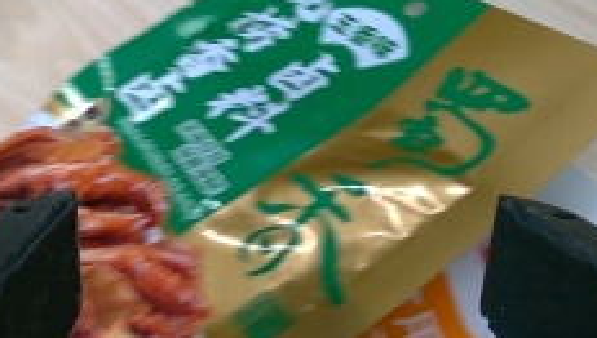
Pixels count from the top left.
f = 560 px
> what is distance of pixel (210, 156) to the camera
Around 18.9 cm
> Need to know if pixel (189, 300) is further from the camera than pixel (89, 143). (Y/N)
N
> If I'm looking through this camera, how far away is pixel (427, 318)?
Around 17.0 cm
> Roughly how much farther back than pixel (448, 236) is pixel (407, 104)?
Around 3.1 cm
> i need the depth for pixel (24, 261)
Around 7.2 cm
